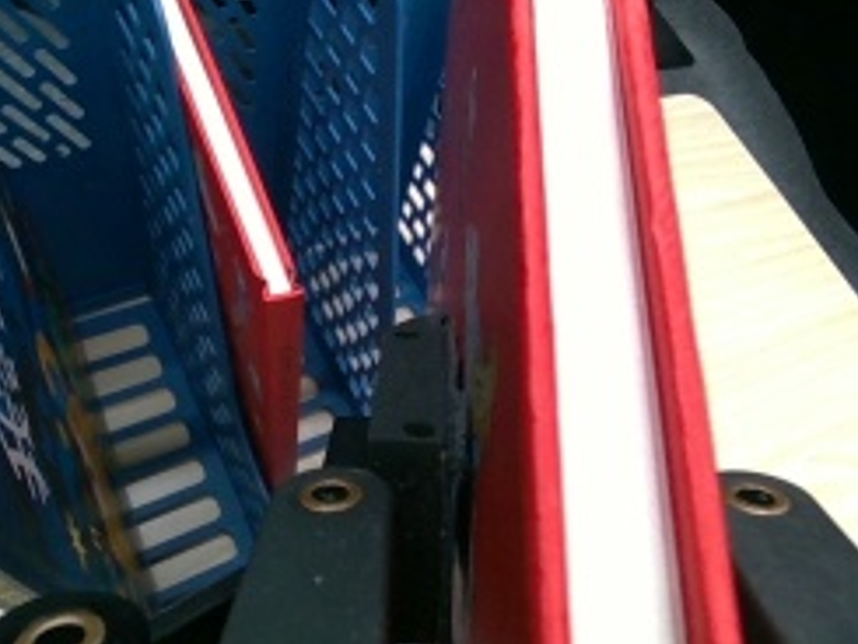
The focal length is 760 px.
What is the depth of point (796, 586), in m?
0.065
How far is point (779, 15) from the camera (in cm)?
151.7
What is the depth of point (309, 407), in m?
0.464
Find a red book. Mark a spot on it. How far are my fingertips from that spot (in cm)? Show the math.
Where the fingertips would meet: at (500, 393), depth: about 11.4 cm
Red book: at (260, 288), depth: about 21.4 cm
Ahead = object depth - fingertip depth = 21.4 - 11.4 = 10.0 cm
Right of the fingertips: about -5.9 cm
Down from the fingertips: about -2.3 cm
Total distance = sqrt(ahead^2 + right^2 + down^2) = sqrt(10.0^2 + (-5.9)^2 + (-2.3)^2) = 11.8 cm
